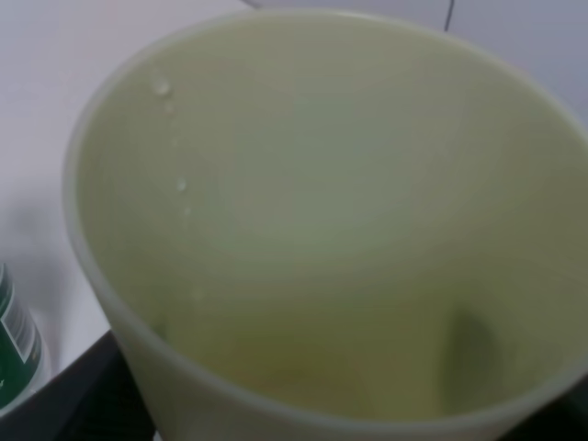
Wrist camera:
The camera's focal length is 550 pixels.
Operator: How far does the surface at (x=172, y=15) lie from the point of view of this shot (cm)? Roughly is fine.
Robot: 65 cm
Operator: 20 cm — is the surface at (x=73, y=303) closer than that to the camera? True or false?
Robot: False
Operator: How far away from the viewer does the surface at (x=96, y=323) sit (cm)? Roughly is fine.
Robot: 33 cm
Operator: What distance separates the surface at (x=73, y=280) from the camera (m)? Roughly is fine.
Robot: 0.35 m
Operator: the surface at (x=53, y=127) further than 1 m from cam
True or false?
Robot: False
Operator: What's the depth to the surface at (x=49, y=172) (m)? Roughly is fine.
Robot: 0.43 m
